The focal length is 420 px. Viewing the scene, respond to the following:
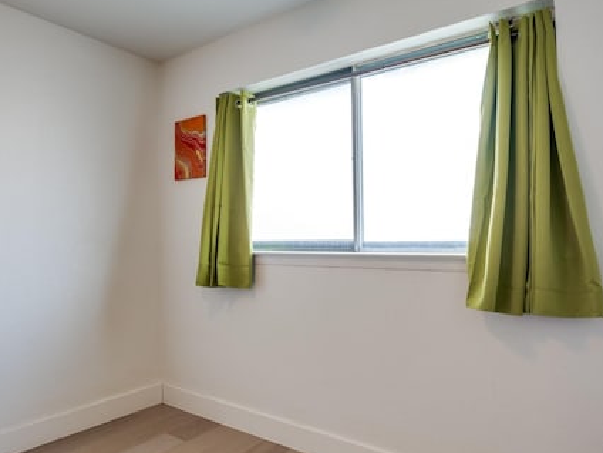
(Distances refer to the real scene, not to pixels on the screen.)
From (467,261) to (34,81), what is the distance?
94.6 inches

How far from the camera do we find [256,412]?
2341 mm

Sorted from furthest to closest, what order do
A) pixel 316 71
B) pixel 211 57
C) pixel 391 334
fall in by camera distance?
pixel 211 57, pixel 316 71, pixel 391 334

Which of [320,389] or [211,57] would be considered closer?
[320,389]

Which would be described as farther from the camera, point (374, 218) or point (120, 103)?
point (120, 103)

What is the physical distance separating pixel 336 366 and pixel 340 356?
0.06 m

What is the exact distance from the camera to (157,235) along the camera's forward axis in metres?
2.93

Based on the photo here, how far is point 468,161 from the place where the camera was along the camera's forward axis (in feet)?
6.02

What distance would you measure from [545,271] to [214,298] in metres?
1.81

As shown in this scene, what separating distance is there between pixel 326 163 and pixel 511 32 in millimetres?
994

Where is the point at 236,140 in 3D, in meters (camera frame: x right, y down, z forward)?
(-0.38, -0.50, 2.48)

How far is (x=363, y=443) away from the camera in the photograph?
1.95 m

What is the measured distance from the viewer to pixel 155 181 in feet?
9.66

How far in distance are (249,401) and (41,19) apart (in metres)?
2.43

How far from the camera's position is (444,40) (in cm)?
190

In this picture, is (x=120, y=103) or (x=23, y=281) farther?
(x=120, y=103)

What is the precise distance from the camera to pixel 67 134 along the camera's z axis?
97.0 inches

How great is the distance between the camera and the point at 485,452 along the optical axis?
1.65m

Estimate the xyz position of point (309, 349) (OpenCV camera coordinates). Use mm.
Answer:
(41, 644, 2165)

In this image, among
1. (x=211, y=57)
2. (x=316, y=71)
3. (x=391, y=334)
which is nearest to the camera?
(x=391, y=334)

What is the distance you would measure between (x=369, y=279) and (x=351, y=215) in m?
0.37

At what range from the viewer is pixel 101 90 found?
2.65 meters

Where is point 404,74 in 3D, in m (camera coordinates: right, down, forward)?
(0.49, -0.71, 2.05)
